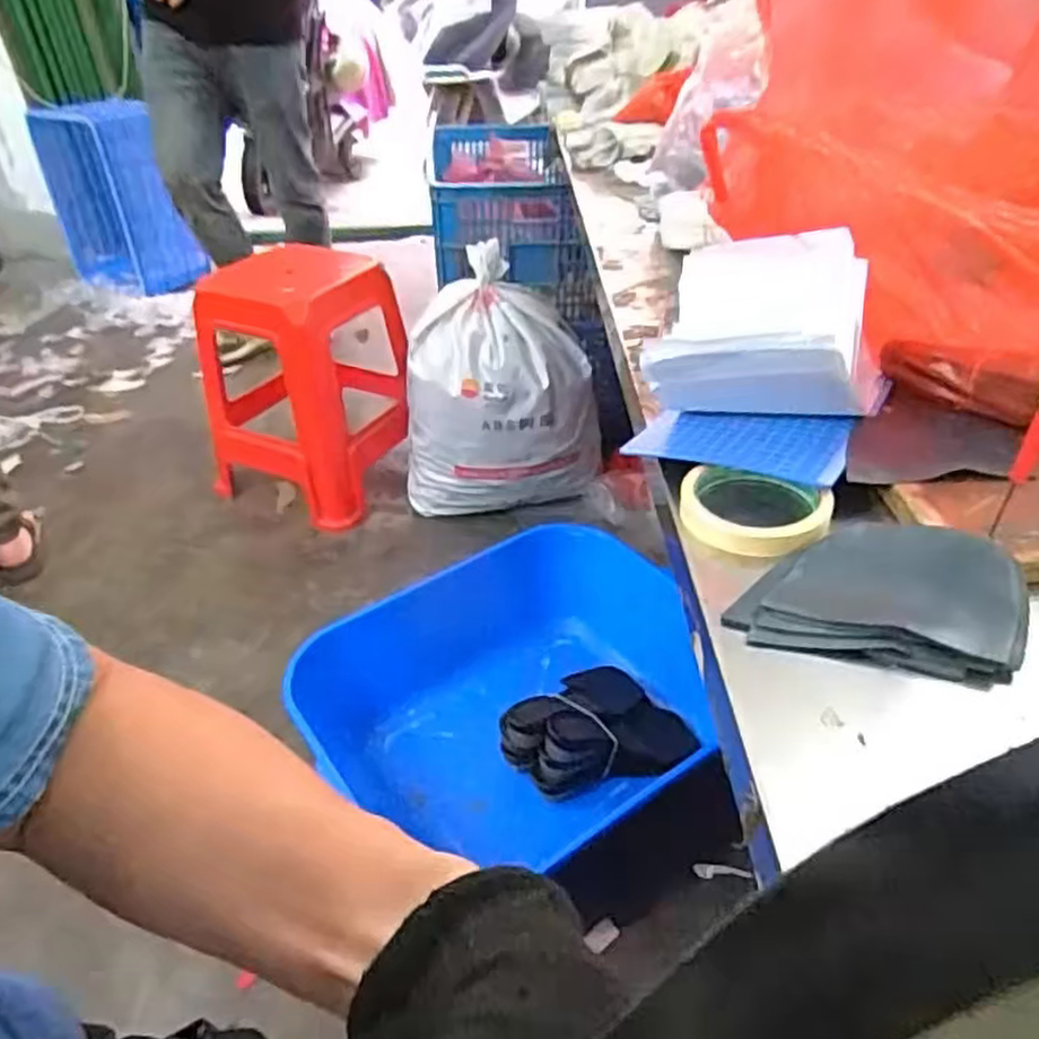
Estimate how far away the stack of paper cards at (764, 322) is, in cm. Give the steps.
Opposite edges: (640, 369), (880, 369)
Physical size ≈ 16.6 cm
Size in pixels = 880 − 640 = 240 px
Focal length ≈ 800 px
Depth = focal length × physical size / size in pixels = 800 × 16.6 / 240 = 55.3 cm
